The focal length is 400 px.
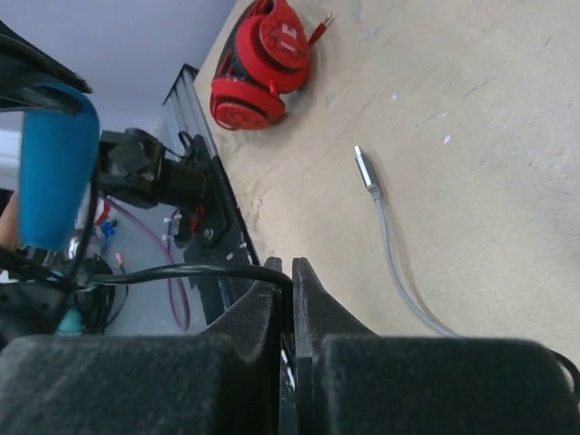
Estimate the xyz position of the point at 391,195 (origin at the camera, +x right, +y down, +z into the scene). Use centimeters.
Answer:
(8.4, -1.8, 32.7)

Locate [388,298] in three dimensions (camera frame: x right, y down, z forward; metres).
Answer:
(0.078, 0.064, 0.311)

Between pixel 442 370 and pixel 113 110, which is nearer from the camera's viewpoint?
pixel 442 370

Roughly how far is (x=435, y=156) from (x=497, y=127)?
1.89 inches

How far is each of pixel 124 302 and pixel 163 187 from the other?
322 mm

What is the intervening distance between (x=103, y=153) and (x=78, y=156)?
25.1 centimetres

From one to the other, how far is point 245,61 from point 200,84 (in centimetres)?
31.1

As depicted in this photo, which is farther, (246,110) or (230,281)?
(230,281)

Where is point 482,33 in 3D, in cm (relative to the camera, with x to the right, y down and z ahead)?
(14.3, -13.7, 29.2)

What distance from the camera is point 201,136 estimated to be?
61.8cm

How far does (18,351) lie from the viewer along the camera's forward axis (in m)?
0.033

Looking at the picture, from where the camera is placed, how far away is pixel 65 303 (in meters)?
0.250

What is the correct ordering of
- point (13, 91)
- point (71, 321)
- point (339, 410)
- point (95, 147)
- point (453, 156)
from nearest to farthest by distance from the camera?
point (339, 410) < point (13, 91) < point (95, 147) < point (453, 156) < point (71, 321)

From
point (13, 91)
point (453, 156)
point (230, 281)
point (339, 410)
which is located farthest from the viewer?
point (230, 281)

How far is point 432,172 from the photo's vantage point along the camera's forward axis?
30.2 centimetres

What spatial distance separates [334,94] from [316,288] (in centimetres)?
33.6

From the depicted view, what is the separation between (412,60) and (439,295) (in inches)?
7.84

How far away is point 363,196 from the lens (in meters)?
0.351

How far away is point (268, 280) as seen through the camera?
0.116m

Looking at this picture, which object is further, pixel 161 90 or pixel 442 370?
pixel 161 90

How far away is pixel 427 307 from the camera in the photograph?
11.15 inches

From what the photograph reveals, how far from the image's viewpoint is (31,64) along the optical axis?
0.673 feet

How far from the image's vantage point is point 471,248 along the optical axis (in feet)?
0.877
